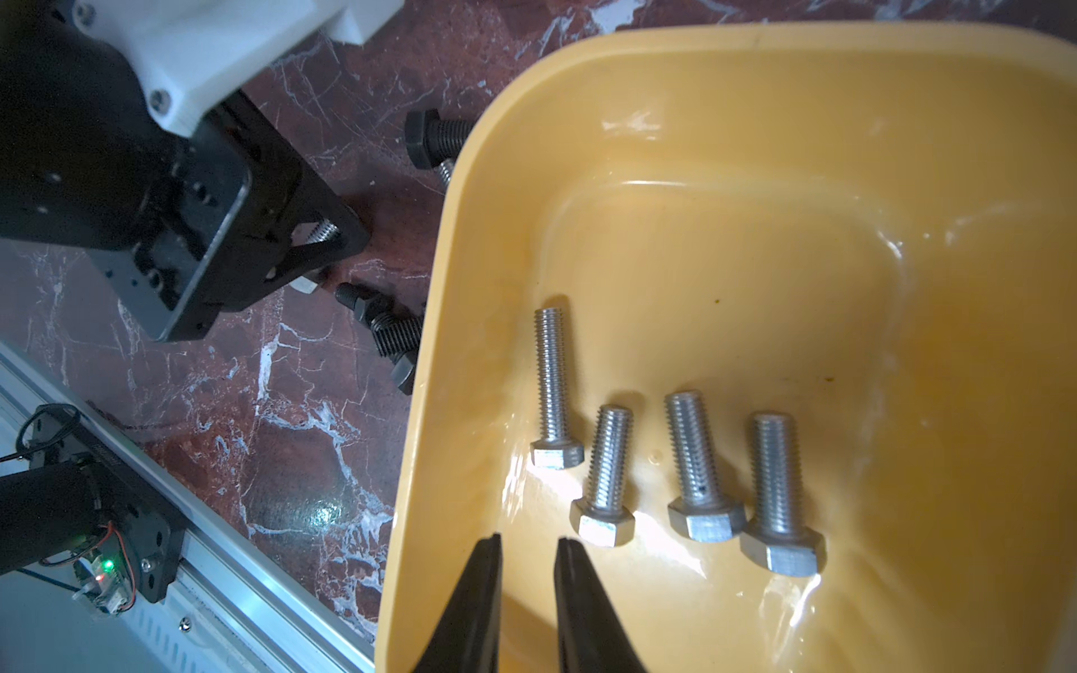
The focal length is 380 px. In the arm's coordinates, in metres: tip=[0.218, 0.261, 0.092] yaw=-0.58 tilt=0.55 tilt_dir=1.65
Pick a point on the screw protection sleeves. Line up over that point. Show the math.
Screw protection sleeves: at (395, 335)
Where the gripper would land: (585, 462)
Error right in the picture ≈ -0.088 m
Error up in the picture ≈ 0.049 m
Picture right, in the arm's axes = (cos(yaw), sin(yaw)) = (cos(-0.58), sin(-0.58)) = (0.836, -0.548)
Picture up, in the arm's axes = (-sin(yaw), cos(yaw)) = (0.548, 0.836)
Move = error right × picture right + error up × picture up = -0.088 × (0.836, -0.548) + 0.049 × (0.548, 0.836) = (-0.047, 0.089) m
New position = tip + move = (0.218, 0.261) + (-0.047, 0.089) = (0.171, 0.350) m
Length of the move = √((-0.047)² + 0.089²) = 0.101 m
Already lined up (within 0.02 m)? 0.101 ≥ 0.02, so no
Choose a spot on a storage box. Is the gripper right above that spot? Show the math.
Storage box: at (451, 291)
Where the gripper would land: (585, 462)
Error right in the picture ≈ -0.036 m
Error up in the picture ≈ 0.064 m
Picture right, in the arm's axes = (cos(yaw), sin(yaw)) = (cos(-0.58), sin(-0.58)) = (0.836, -0.548)
Picture up, in the arm's axes = (-sin(yaw), cos(yaw)) = (0.548, 0.836)
Move = error right × picture right + error up × picture up = -0.036 × (0.836, -0.548) + 0.064 × (0.548, 0.836) = (0.005, 0.073) m
New position = tip + move = (0.218, 0.261) + (0.005, 0.073) = (0.223, 0.334) m
Length of the move = √(0.005² + 0.073²) = 0.073 m
Lined up (within 0.02 m)? 0.073 ≥ 0.02, so no
